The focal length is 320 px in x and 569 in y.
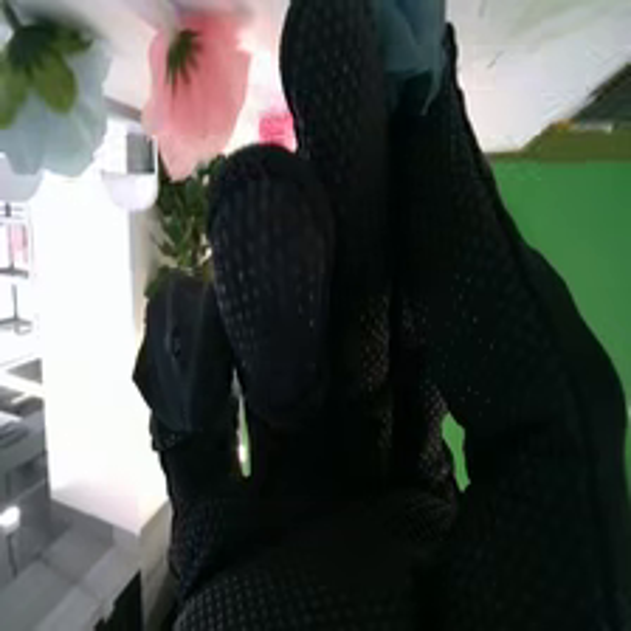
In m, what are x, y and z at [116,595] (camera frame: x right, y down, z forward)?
(-1.663, 1.312, 2.600)

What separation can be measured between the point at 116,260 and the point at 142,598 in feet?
5.517

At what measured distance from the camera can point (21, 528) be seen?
2948 mm

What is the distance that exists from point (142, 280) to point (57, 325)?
873 millimetres

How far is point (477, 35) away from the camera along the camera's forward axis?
12.5 cm

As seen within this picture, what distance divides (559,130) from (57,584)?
3.583 meters

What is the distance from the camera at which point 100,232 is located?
2.651 meters

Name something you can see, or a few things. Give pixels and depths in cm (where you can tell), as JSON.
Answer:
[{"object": "pale flower", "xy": [54, 119], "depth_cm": 13.4}, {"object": "pale blue petal", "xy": [409, 35]}]

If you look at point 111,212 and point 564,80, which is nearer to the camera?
point 564,80

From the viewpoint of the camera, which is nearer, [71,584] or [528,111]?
[528,111]

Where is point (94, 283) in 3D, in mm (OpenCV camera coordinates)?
(-1923, -145, 2707)

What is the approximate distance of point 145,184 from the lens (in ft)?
8.177

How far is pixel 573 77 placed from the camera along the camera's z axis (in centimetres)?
15.4

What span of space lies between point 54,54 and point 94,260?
3126 millimetres

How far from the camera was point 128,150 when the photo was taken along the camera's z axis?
98.74 inches

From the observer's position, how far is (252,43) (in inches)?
5.47

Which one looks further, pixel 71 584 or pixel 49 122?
pixel 71 584

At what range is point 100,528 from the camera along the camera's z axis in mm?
2974
